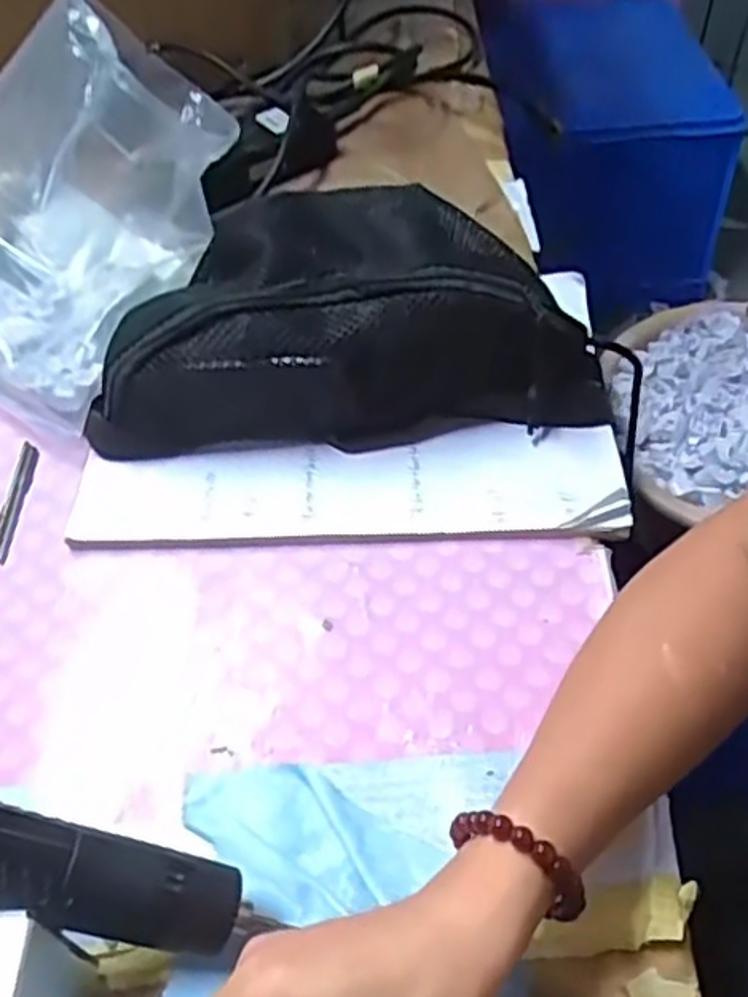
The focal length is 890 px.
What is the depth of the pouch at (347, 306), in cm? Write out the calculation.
Edges: (89, 409), (602, 369)
Real size ≈ 28.7 cm
Apparent size = √((602 - 89)² + (409 - 369)²) = 515 px
Distance from the camera = focal length × real size / apparent size = 890 × 28.7 / 515 = 49.6 cm
